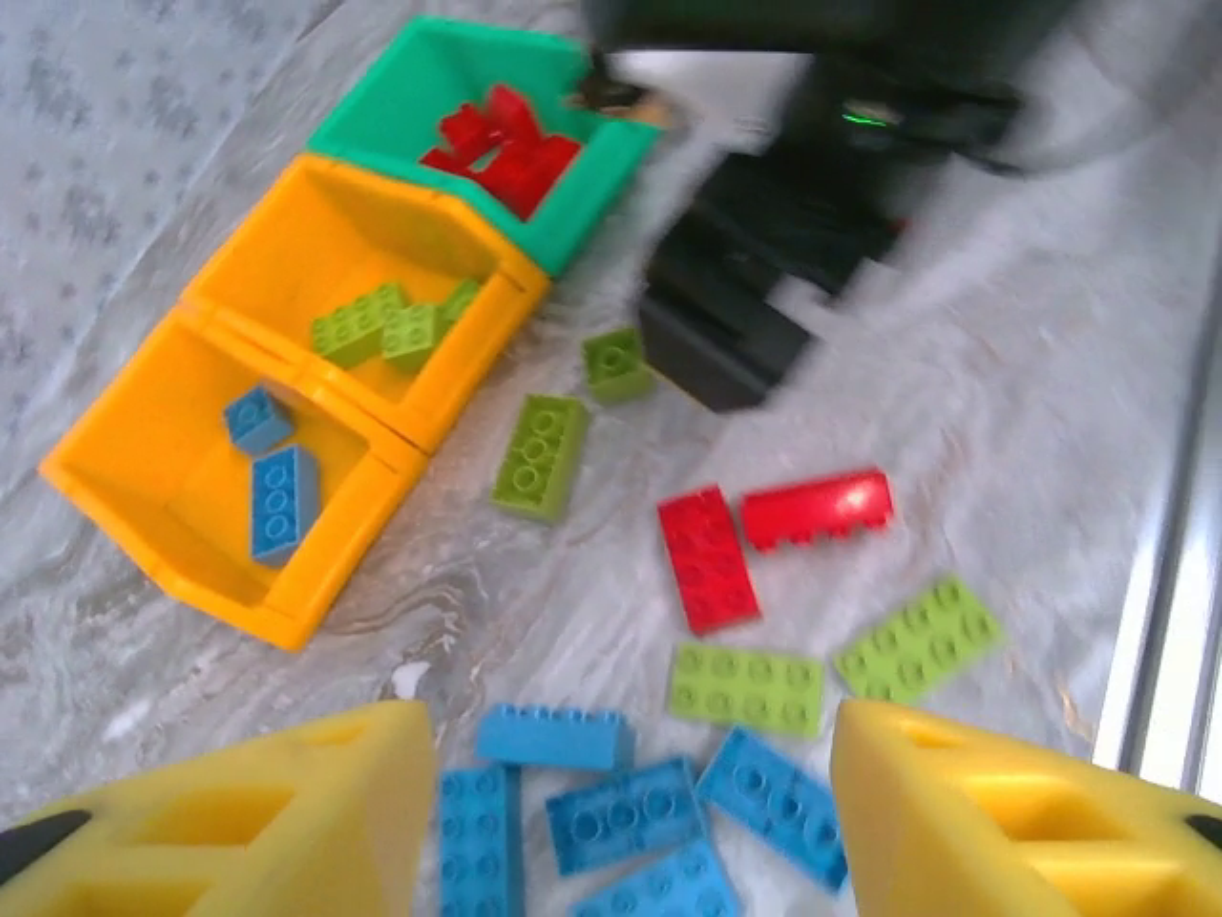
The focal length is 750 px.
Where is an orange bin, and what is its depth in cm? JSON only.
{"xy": [344, 230], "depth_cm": 49.4}
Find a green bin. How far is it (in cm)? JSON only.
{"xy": [403, 85], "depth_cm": 48.7}
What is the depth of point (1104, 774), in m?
0.069
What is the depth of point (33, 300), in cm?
56.5
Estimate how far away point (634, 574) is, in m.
0.367
